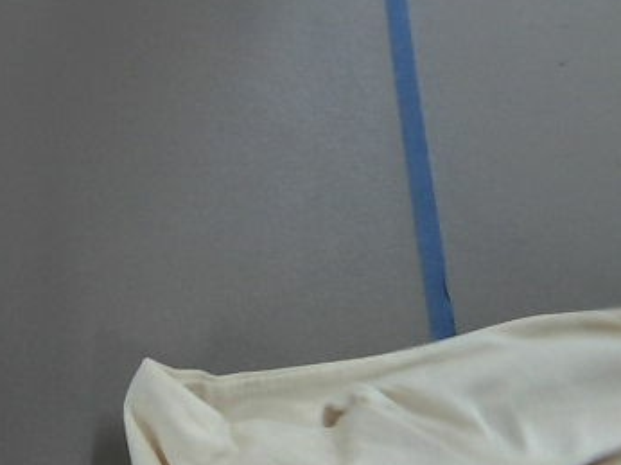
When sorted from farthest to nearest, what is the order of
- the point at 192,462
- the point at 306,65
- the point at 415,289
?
the point at 306,65
the point at 415,289
the point at 192,462

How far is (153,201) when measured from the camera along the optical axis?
310 mm

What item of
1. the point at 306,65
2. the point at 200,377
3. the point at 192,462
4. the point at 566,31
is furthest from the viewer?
the point at 566,31

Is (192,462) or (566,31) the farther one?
(566,31)

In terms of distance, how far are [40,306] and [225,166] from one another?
0.294 feet

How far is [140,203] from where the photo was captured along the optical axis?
0.308 metres

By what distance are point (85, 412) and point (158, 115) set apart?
0.118 meters

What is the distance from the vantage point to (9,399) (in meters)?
0.268

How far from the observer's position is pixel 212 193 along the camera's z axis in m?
0.318

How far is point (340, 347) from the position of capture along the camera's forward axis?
310 mm

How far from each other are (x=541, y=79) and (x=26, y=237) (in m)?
0.236

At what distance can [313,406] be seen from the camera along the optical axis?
28.3cm

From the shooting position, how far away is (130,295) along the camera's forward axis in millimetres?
294

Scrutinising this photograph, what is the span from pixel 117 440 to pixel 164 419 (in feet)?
0.083

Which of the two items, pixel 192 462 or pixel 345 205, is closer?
pixel 192 462

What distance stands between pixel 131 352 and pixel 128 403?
0.028 metres

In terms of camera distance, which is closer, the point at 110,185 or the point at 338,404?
the point at 338,404

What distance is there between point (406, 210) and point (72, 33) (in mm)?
152

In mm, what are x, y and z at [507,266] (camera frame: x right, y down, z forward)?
(77, 13, 344)

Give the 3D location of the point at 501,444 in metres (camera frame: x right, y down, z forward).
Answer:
(0.064, 0.071, 0.295)

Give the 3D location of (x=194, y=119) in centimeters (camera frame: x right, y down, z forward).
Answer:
(-4.6, -4.5, 32.8)

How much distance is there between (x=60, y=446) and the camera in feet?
0.878

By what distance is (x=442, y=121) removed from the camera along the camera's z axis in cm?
36.2
